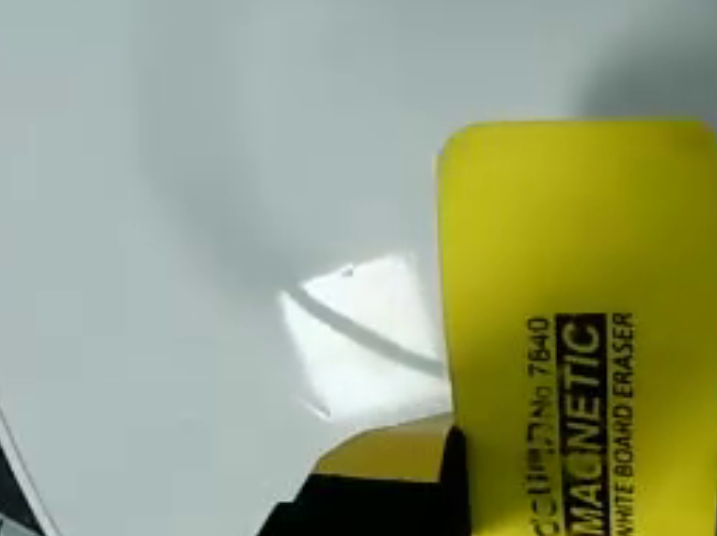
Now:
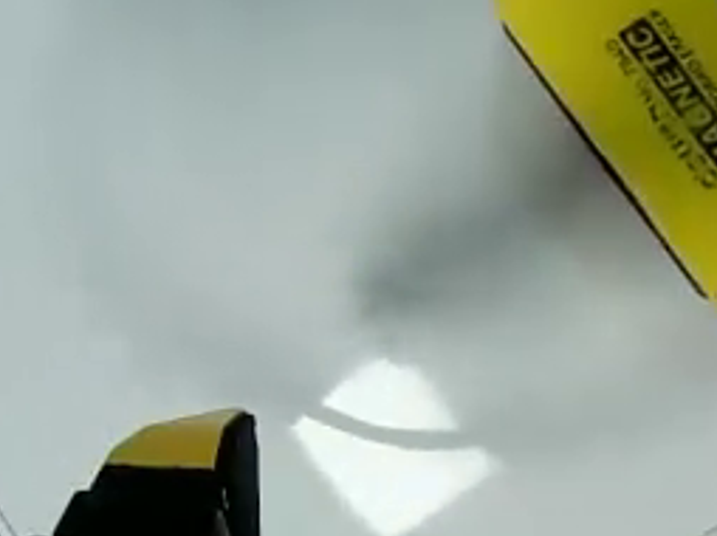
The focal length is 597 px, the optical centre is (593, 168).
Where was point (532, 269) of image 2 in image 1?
hidden
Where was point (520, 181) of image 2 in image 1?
hidden
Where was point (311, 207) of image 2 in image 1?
[365, 304]
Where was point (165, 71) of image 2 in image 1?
[244, 108]
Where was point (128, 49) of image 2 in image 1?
[210, 64]
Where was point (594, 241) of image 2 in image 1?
hidden
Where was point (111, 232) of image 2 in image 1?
[163, 238]
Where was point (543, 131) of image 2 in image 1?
hidden
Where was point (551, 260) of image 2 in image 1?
hidden
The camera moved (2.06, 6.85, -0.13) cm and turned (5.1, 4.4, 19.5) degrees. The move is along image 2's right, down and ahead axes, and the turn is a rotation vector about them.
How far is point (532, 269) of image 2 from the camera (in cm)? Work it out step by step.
Match in image 1: hidden, so can't triangulate
Estimated depth: about 16.6 cm
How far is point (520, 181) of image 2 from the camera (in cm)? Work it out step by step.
Match in image 1: hidden, so can't triangulate
Estimated depth: about 16.7 cm
